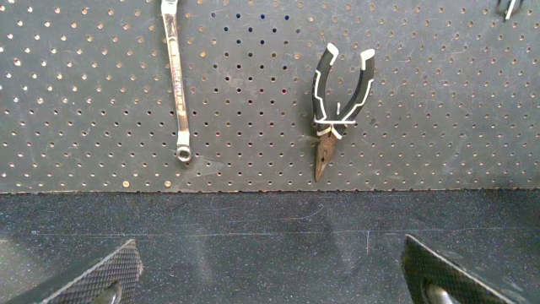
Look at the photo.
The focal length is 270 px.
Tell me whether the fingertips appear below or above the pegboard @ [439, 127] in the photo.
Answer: below
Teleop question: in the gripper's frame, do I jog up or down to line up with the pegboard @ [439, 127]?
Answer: down
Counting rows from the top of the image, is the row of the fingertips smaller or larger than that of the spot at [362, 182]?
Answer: larger
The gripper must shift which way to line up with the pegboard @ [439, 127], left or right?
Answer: right
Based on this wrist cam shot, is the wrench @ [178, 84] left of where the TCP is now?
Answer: yes
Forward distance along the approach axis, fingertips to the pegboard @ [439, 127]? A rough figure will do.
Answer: 26 centimetres
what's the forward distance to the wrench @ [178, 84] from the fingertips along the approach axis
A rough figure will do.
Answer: 22 centimetres
